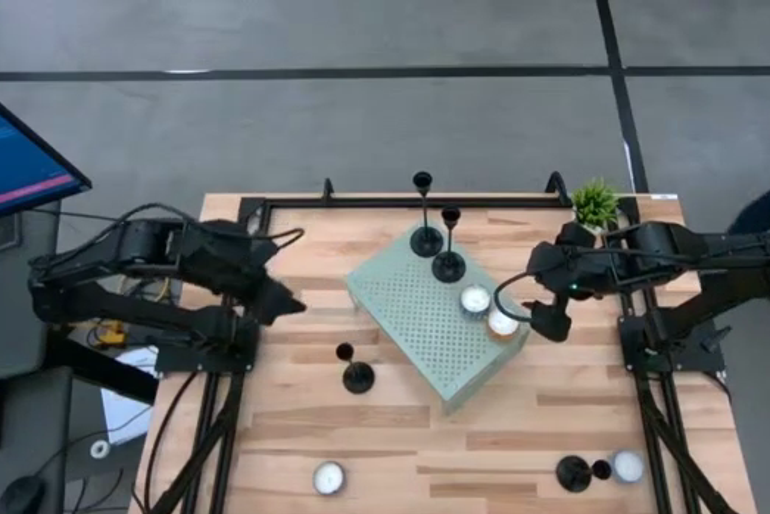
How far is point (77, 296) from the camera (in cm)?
79.5
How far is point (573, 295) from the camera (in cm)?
71.2
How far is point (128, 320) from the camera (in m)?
0.842
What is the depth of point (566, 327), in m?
0.716
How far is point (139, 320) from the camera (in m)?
0.845
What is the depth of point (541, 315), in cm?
70.5
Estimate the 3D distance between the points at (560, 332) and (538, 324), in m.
0.037
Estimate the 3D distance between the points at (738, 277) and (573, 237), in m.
0.270
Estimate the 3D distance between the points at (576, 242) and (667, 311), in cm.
28.8
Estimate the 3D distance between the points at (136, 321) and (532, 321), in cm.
70.3
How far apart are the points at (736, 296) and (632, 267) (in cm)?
25.5
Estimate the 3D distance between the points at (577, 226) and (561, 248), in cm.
15.1
